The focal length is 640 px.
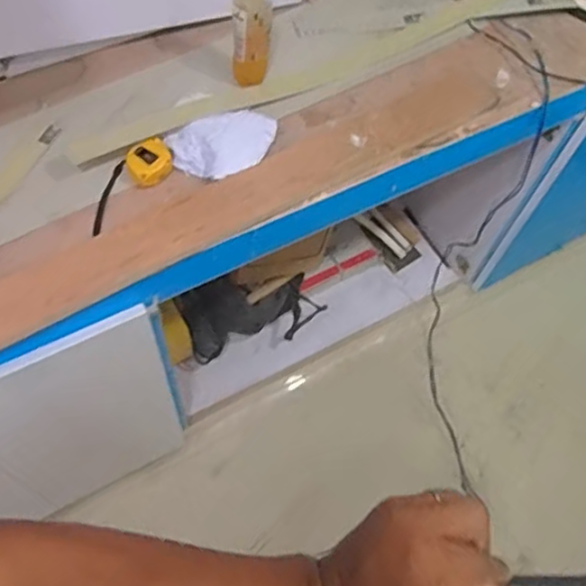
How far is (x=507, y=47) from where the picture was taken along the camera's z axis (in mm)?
1046

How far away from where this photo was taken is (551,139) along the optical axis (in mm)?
1198

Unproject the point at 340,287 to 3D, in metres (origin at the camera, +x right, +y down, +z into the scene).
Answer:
(0.120, -0.021, 1.649)

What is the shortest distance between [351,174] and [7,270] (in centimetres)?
48.1

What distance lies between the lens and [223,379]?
1.551 meters

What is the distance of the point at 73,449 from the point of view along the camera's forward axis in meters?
1.166

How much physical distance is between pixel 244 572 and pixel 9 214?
2.033 ft

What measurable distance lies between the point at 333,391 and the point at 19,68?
1.033 meters

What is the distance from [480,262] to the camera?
5.261 feet

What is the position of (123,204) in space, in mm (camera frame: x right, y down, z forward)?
(-234, -125, 866)

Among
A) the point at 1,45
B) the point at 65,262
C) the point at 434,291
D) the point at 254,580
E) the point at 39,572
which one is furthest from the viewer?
the point at 434,291

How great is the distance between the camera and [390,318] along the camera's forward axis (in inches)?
65.52

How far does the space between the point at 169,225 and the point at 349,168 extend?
26.8cm

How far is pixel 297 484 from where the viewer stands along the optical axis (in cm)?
156.1

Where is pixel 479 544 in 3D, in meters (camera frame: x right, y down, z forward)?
(0.119, 0.160, 0.430)

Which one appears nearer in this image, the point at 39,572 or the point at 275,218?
the point at 39,572

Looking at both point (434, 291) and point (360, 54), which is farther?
point (434, 291)

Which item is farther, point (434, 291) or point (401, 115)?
point (434, 291)

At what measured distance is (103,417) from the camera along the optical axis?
3.831 feet

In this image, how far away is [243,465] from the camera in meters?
1.545

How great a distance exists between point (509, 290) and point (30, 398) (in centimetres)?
124.9

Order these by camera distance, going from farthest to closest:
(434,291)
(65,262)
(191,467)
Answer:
(434,291) → (191,467) → (65,262)

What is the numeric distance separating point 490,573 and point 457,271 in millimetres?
1337
